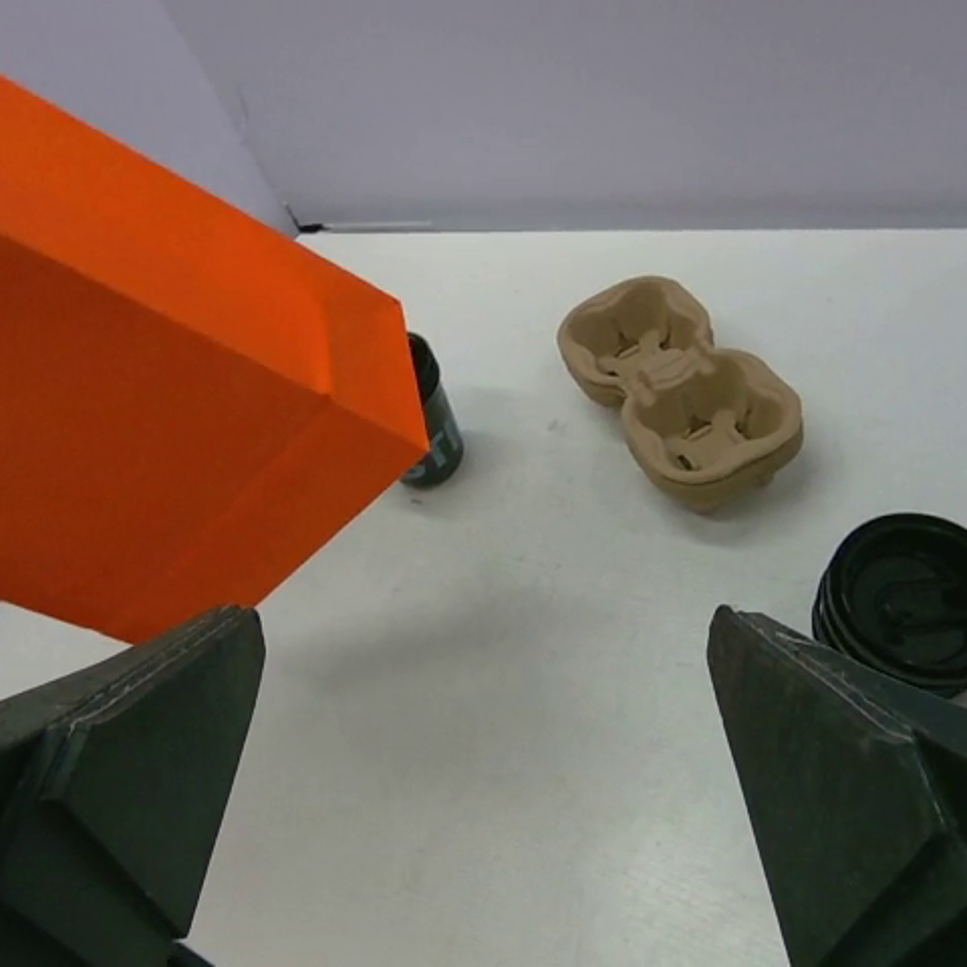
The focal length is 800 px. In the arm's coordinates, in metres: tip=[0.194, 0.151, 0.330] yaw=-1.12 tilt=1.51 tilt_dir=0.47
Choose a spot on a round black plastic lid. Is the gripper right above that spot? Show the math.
Round black plastic lid: pixel (917, 599)
Going straight down, the gripper lands at: (705, 891)
Gap right in the image ≈ 0.134 m
Gap up in the image ≈ 0.121 m
Image right, in the arm's axes = (cos(yaw), sin(yaw)) = (cos(-1.12), sin(-1.12)) = (0.436, -0.900)
Image up, in the arm's axes = (-sin(yaw), cos(yaw)) = (0.900, 0.436)
Move = gap right · image right + gap up · image up = 0.134 · (0.436, -0.900) + 0.121 · (0.900, 0.436) = (0.167, -0.068) m
Goal = tip + move = (0.194, 0.151) + (0.167, -0.068) = (0.361, 0.083) m
Length of the move = √(0.167² + (-0.068)²) = 0.180 m
Lined up (within 0.02 m)? 0.180 ≥ 0.02, so no
